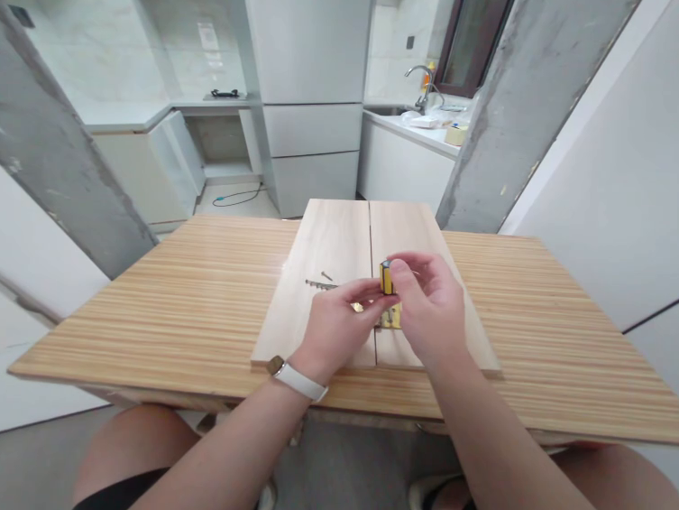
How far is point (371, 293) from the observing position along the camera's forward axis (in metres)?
0.372

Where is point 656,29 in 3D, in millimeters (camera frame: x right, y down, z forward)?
(525, -491, 380)

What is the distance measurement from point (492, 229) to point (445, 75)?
5.760ft

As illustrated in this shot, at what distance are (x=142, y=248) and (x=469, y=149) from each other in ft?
3.091

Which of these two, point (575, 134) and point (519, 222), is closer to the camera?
point (575, 134)

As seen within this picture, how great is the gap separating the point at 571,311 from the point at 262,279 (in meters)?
0.553

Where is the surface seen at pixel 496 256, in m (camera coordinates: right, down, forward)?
(0.357, 0.003, 0.633)

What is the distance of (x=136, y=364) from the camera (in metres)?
0.432

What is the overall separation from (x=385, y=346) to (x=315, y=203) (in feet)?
1.678

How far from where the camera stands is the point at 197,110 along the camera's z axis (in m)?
1.853

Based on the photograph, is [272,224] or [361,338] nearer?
[361,338]

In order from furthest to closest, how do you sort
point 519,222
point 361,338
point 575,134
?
1. point 519,222
2. point 575,134
3. point 361,338

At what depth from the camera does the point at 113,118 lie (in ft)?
5.359

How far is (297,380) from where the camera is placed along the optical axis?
1.017ft

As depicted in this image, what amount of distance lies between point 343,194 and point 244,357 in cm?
159.0

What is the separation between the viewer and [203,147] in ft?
7.651

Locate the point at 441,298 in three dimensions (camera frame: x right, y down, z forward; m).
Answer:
(0.097, 0.052, 0.274)

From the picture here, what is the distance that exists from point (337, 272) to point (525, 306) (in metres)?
0.344

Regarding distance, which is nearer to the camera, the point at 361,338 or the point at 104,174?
the point at 361,338

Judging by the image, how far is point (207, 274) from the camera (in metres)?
0.543

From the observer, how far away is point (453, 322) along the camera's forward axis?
265 millimetres

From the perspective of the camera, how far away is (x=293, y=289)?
50.8 centimetres

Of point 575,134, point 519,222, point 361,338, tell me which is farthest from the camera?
point 519,222
